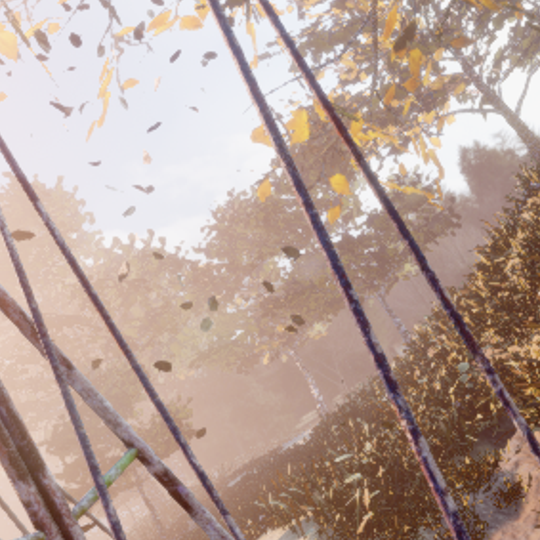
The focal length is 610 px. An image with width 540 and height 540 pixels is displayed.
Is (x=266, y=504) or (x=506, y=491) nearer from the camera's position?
(x=506, y=491)

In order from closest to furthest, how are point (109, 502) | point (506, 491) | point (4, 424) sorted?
point (109, 502) < point (4, 424) < point (506, 491)

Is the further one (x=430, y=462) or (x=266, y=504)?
(x=266, y=504)

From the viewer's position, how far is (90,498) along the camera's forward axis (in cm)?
316

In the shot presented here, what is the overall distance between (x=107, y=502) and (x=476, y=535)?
10503 millimetres

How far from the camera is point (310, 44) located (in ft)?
103

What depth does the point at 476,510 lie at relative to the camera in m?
11.4

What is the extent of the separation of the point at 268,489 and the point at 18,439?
21384 mm

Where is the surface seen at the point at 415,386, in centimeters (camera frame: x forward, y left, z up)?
(1904, -472, -361)

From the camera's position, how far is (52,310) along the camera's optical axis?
55.0 metres

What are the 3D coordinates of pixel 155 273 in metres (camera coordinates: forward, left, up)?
(48.86, 8.13, -0.06)

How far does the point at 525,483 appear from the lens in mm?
11210

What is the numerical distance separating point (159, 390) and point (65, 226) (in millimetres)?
27932

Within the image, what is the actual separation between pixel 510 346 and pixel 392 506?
16.5 feet

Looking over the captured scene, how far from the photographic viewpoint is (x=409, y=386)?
19548 mm

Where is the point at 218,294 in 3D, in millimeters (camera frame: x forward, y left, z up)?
(53258, 3747, -1867)

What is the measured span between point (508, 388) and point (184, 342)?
3871 cm

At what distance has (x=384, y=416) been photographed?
21.3 m

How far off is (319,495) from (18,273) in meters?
14.4

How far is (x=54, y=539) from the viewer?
299 cm

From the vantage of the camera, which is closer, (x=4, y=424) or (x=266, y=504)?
(x=4, y=424)

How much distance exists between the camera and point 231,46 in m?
1.38

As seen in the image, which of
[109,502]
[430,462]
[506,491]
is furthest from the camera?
[506,491]
